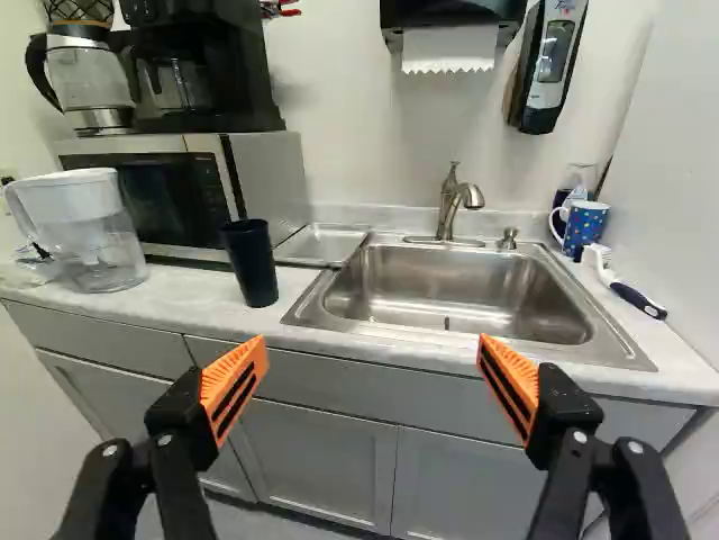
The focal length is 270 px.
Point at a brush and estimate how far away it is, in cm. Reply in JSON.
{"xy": [637, 297], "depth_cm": 53.0}
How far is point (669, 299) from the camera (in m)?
0.48
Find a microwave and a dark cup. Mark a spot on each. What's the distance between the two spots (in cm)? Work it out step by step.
Microwave: at (167, 198), depth ≈ 63.0 cm
Dark cup: at (248, 262), depth ≈ 50.8 cm
Offset in the image plane ≈ 29.9 cm
Depth offset = 63.0 - 50.8 = 12.2 cm
Straight-line distance = √(offset in the image plane² + depth offset²) = √(29.9² + 12.2²) = 32.3 cm
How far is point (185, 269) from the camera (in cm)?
71.4
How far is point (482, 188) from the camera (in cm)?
87.4
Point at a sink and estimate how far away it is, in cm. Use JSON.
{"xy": [449, 288], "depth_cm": 86.8}
